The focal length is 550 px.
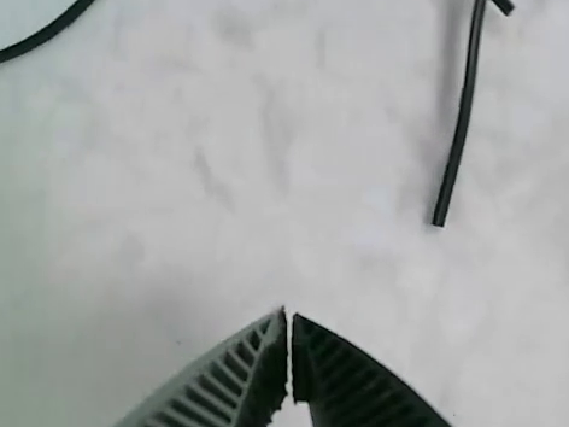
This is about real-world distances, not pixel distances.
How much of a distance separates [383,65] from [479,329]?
3.90 inches

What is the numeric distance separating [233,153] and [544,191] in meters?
0.11

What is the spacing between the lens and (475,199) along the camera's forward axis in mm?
189

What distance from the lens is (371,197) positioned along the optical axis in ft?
0.63

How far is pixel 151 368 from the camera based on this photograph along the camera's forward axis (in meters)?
0.18

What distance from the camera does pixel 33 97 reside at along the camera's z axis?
0.20 m

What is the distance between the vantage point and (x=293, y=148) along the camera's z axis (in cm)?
19.5

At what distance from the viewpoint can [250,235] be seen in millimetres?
191

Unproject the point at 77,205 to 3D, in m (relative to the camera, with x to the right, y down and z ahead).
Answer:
(-0.072, -0.003, 0.196)

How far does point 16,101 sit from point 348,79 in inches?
4.75

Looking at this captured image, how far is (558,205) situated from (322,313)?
90mm

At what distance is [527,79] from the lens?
0.19 metres

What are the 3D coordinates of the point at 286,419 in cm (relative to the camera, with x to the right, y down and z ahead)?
(0.1, 6.6, 17.6)

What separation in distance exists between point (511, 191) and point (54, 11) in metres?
0.18

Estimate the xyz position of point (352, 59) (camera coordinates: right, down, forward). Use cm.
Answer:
(2.5, -5.6, 19.9)

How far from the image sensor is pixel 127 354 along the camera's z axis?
18.6cm

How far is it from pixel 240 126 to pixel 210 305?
65 mm

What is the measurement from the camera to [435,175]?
0.19 metres
